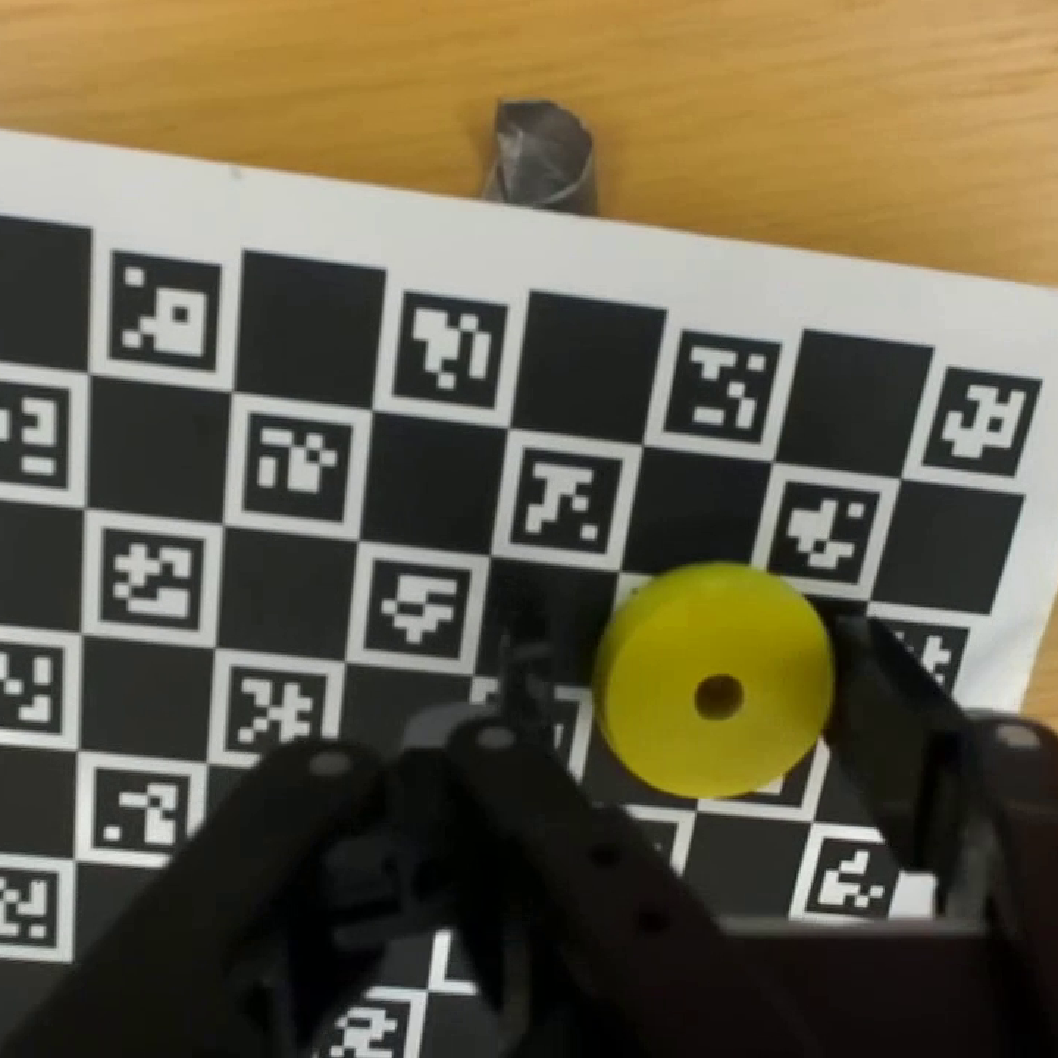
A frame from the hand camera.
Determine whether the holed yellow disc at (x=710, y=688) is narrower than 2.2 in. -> yes
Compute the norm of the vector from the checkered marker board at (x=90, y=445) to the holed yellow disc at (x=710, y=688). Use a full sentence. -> The Euclidean distance from the checkered marker board at (x=90, y=445) to the holed yellow disc at (x=710, y=688) measures 3.9 in.
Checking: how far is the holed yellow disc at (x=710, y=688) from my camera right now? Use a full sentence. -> The z-distance from the camera to the holed yellow disc at (x=710, y=688) is 6.5 in.
